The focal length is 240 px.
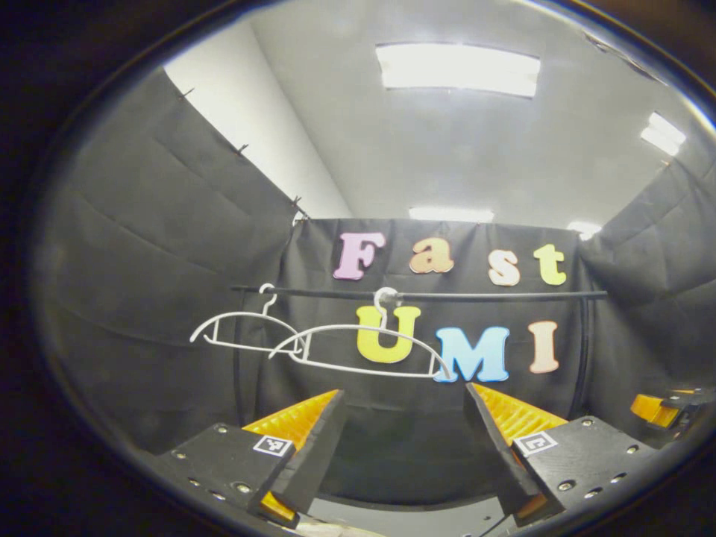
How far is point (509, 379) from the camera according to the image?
78.2cm

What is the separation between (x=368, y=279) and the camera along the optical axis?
1373mm

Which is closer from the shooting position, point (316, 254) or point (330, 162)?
point (316, 254)

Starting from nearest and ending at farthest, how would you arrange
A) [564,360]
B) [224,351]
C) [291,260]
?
1. [564,360]
2. [224,351]
3. [291,260]

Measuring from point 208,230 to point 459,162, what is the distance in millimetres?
2619

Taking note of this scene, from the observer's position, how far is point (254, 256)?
4.511 ft

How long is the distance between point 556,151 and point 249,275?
10.425 ft

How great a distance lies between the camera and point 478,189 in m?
2.667

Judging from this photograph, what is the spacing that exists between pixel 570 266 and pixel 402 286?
92.6cm

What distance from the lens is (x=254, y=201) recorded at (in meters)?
1.415

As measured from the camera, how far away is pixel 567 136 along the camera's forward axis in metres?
1.389

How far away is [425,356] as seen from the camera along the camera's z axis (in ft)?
3.254

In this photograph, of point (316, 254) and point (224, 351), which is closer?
point (224, 351)

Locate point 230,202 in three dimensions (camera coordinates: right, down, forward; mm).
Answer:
(-771, -431, 1212)

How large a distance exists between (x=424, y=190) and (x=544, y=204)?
5.730ft

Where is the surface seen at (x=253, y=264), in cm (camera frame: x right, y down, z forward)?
(-64.1, -3.0, 135.1)

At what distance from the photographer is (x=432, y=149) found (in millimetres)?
2308

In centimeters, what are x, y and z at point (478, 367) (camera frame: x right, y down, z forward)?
(52.0, 51.0, 88.2)

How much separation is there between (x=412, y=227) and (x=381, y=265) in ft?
1.188

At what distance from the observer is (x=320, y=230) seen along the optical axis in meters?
1.696

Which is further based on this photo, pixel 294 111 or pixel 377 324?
pixel 294 111

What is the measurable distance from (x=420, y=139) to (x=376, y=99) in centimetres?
72.2

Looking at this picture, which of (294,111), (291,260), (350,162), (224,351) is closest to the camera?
(224,351)
